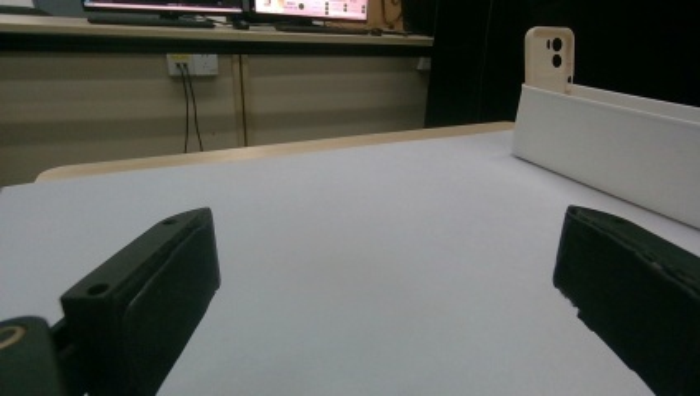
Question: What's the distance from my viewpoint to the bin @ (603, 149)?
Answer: 387mm.

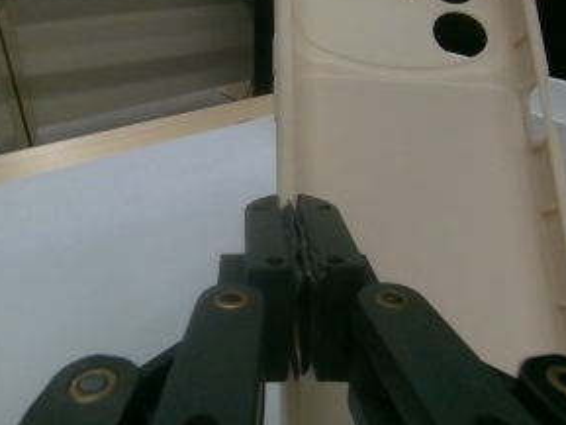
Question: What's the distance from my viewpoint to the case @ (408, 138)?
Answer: 120mm.

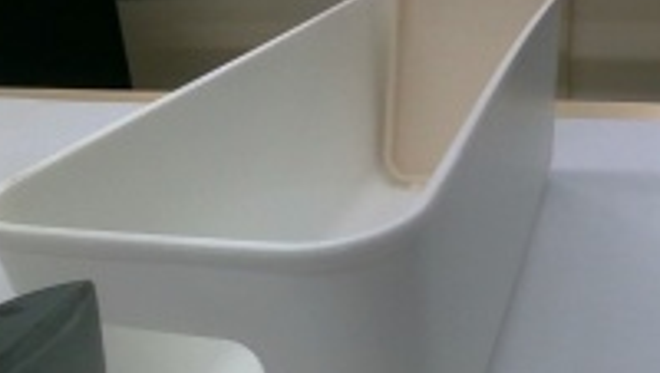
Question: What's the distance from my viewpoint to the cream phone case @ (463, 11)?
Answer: 353mm.

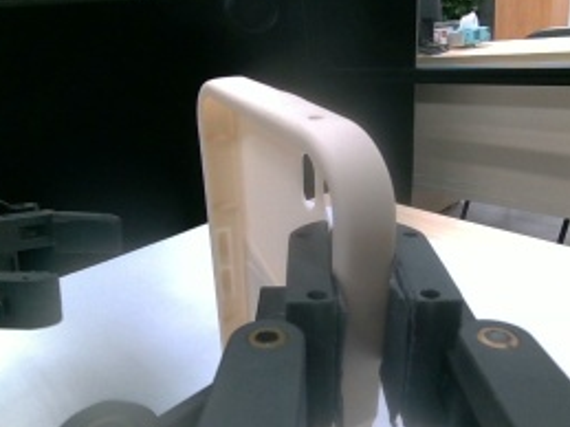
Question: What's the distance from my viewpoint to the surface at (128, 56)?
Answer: 1310mm.

